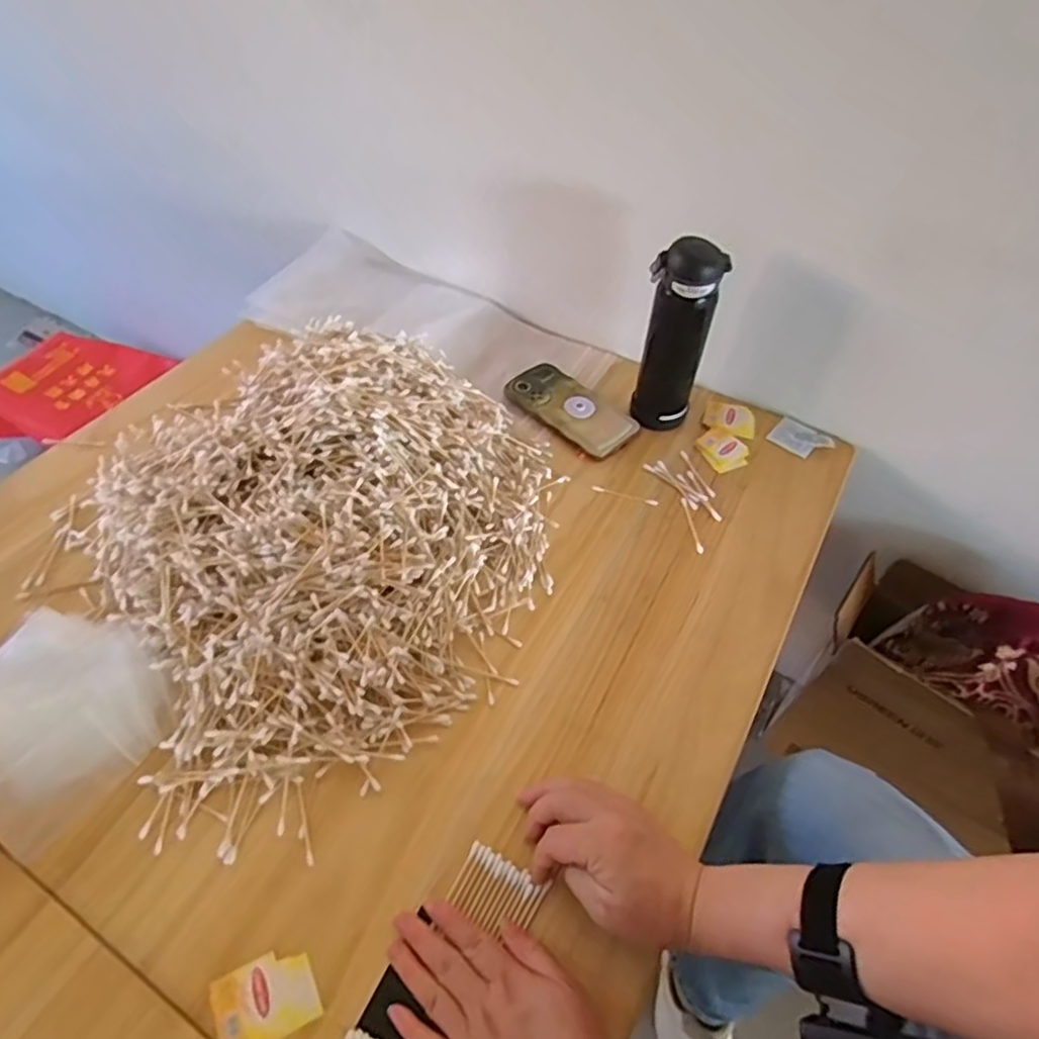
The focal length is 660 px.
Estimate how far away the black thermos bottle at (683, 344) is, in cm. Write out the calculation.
Edge pixels: (701, 237), (641, 427)
True size across the view ~ 21.5 cm
Size in the image = sqrt((701 - 641)**2 + (427 - 237)**2) = 199 px
Distance from the camera = focal length * true size / size in the image = 660 * 21.5 / 199 = 71.3 cm
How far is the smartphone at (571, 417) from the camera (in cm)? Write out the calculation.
Edge pixels: (517, 374), (623, 445)
True size across the view ~ 15.2 cm
Size in the image = sqrt((623 - 517)**2 + (445 - 374)**2) = 128 px
Distance from the camera = focal length * true size / size in the image = 660 * 15.2 / 128 = 78.4 cm
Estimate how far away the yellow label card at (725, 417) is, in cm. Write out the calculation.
Edge pixels: (704, 411), (755, 426)
True size across the view ~ 6.4 cm
Size in the image = sqrt((755 - 704)**2 + (426 - 411)**2) = 53 px
Distance from the camera = focal length * true size / size in the image = 660 * 6.4 / 53 = 79.7 cm
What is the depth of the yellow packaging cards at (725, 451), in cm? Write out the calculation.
Edge pixels: (708, 429), (738, 469)
True size across the view ~ 5.8 cm
Size in the image = sqrt((738 - 708)**2 + (469 - 429)**2) = 50 px
Distance from the camera = focal length * true size / size in the image = 660 * 5.8 / 50 = 76.6 cm
